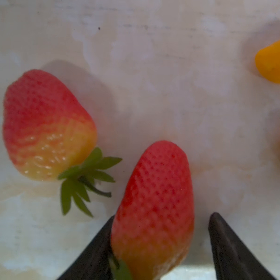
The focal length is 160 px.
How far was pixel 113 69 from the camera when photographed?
0.101 m

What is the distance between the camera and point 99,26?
102mm

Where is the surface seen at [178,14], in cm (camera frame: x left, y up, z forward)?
(-2.5, 7.4, 9.4)

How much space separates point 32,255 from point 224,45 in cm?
16.9

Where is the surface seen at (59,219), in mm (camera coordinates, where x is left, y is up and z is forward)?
(48, -45, 107)

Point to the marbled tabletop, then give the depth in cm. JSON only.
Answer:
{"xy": [188, 73], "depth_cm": 9.3}

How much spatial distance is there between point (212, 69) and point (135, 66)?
4.9cm

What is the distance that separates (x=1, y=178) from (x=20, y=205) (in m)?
0.020

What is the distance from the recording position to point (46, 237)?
0.108 meters

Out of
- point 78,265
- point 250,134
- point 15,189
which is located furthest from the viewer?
point 15,189

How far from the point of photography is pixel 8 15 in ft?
0.368

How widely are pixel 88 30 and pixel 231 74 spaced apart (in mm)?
93

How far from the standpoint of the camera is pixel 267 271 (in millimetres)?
55

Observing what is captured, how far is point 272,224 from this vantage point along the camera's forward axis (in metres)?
0.085

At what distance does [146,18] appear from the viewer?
0.098 m

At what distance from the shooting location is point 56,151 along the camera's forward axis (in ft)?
0.251

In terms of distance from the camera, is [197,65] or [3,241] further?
[3,241]

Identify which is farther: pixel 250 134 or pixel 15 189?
pixel 15 189
